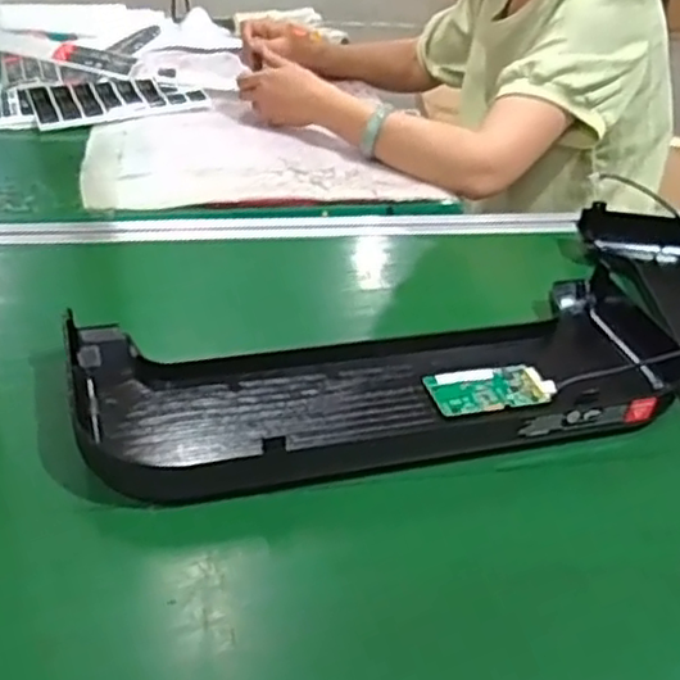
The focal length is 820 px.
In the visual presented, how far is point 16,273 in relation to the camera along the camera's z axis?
0.77 metres

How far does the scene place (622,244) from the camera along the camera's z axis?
0.89 m

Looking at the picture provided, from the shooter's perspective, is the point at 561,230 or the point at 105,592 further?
the point at 561,230

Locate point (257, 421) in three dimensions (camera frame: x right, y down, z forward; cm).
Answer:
(-6.2, 6.1, 61.6)

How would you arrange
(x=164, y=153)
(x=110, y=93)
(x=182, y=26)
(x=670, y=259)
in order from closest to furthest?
1. (x=670, y=259)
2. (x=164, y=153)
3. (x=110, y=93)
4. (x=182, y=26)

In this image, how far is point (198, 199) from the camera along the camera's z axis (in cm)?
89.8

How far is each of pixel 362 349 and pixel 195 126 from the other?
0.53m

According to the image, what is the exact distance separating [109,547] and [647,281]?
1.935 ft

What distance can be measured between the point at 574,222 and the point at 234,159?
0.41 meters

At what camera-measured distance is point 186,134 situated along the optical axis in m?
1.06

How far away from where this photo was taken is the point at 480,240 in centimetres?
91.8

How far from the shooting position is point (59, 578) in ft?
1.73

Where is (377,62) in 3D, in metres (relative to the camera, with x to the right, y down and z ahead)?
(0.061, -0.446, 1.314)

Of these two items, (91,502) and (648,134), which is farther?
(648,134)

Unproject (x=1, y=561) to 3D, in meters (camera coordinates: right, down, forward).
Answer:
(-0.217, 0.142, 0.527)

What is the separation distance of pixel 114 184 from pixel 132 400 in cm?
38.9

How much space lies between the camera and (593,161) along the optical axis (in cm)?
108.2

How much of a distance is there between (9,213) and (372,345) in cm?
43.5

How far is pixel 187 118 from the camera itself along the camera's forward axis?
110.2 centimetres

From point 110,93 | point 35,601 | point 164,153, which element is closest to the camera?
point 35,601

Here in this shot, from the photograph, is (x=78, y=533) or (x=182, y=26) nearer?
(x=78, y=533)

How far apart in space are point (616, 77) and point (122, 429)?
71.4cm

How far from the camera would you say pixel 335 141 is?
3.496 ft
